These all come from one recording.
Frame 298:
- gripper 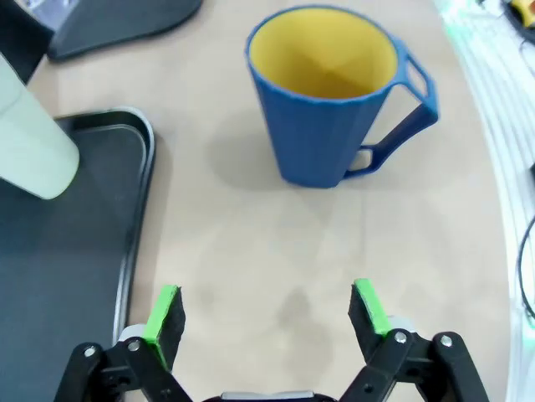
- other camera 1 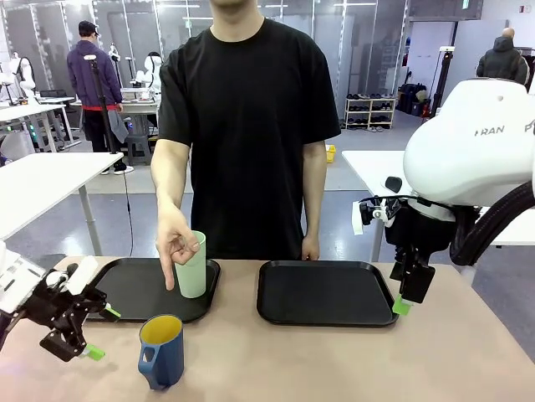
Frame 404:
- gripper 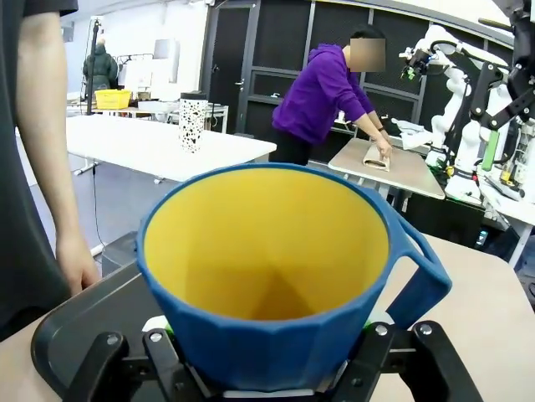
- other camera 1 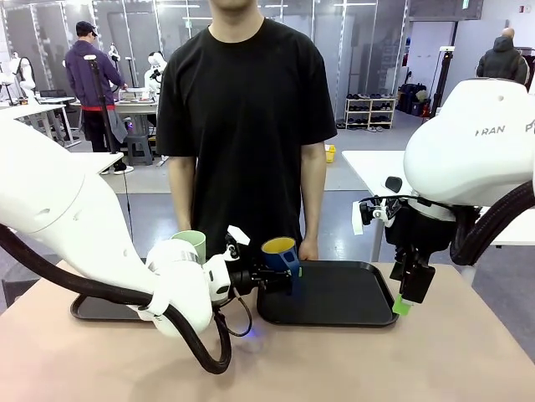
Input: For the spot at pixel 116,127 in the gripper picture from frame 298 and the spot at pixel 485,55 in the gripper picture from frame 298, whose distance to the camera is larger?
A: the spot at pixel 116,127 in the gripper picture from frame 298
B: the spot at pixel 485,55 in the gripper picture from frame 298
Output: B
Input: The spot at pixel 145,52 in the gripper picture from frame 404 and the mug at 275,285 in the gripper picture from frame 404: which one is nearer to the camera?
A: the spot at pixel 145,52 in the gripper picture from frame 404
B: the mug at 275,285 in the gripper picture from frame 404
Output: B
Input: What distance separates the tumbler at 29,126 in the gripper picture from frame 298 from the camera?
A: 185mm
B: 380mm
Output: A
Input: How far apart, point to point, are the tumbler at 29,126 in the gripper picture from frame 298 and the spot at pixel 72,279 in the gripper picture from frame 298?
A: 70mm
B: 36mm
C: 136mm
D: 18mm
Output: C
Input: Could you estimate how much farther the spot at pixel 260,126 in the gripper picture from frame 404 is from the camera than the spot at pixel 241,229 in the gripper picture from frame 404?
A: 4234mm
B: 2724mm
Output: A
